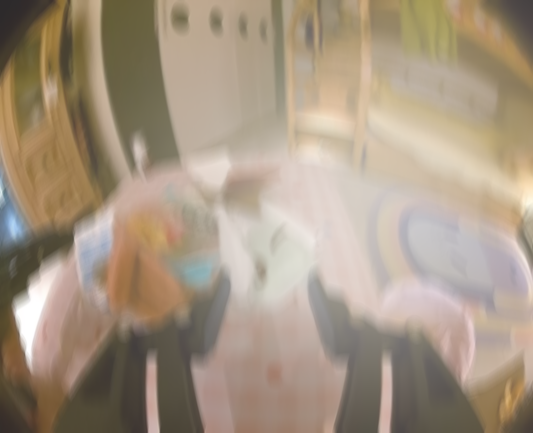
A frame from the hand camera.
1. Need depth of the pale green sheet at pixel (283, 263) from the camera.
About 19.2 cm
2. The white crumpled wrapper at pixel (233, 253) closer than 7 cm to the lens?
Nope
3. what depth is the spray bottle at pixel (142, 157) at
About 36.9 cm
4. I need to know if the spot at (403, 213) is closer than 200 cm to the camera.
Yep
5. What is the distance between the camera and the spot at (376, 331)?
About 6.4 cm
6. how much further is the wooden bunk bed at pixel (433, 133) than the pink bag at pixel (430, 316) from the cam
About 56.9 cm
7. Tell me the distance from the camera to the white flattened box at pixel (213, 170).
About 37.0 cm
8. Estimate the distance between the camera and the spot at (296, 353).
About 14.3 cm
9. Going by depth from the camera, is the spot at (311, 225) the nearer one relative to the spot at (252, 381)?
Nope
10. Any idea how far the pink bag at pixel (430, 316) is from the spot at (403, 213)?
About 71.4 cm
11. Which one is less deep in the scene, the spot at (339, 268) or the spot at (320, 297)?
The spot at (320, 297)
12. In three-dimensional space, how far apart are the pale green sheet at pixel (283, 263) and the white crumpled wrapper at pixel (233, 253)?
About 5.3 cm
